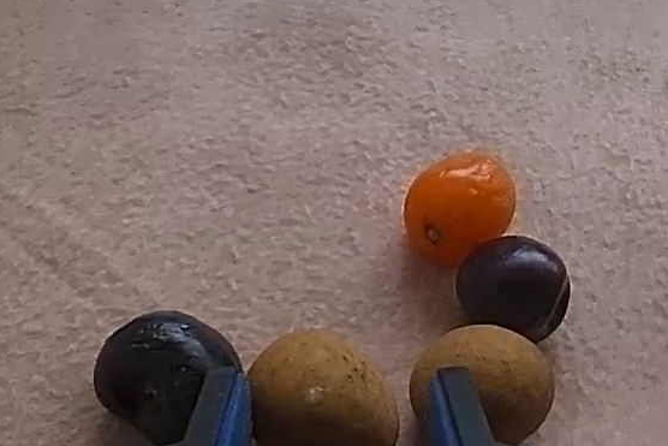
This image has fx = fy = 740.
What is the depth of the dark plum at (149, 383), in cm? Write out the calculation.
True span ~ 2.3 cm
Edge pixels: (117, 418), (205, 323)
Span in the image = sqrt((205 - 117)**2 + (418 - 323)**2) = 129 px
Depth = focal length * true span / span in the image = 740 * 2.3 / 129 = 13.2 cm
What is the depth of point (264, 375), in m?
0.125
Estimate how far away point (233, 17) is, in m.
0.222
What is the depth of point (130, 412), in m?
0.123
